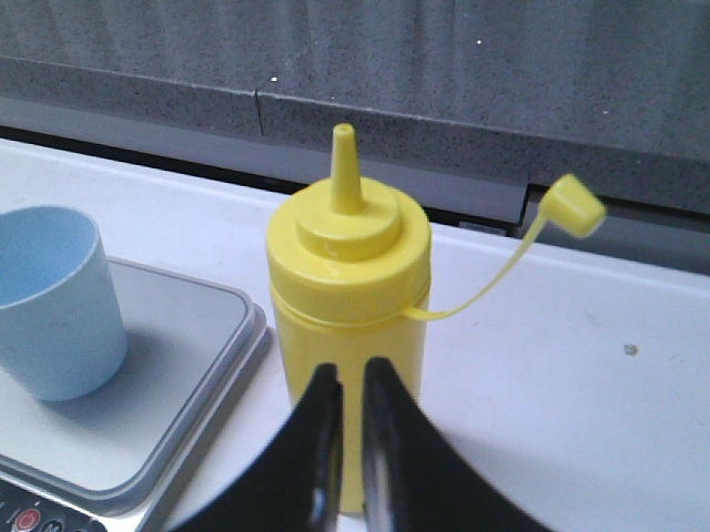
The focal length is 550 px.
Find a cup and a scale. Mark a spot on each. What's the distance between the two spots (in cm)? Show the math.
Cup: at (62, 335), depth ~ 25.3 cm
Scale: at (102, 460), depth ~ 26.7 cm
Difference in the image plane ~ 6.4 cm
Depth difference = 26.7 - 25.3 = 1.4 cm
Total distance = sqrt(difference in the image plane**2 + depth difference**2) = sqrt(6.4**2 + 1.4**2) = 6.6 cm
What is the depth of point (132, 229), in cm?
46.7
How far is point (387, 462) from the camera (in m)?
0.077
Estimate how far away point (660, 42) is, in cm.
51.3
